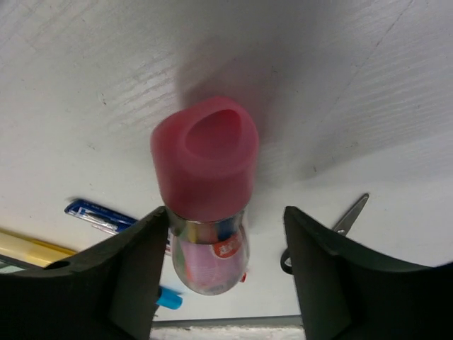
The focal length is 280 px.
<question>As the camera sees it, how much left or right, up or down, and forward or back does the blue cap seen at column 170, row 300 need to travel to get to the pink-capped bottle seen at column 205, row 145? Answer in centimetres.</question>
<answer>6.2 centimeters right, then 16.5 centimeters up, then 22.9 centimeters back.</answer>
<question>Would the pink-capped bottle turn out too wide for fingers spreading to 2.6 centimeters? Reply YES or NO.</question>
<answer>YES.</answer>
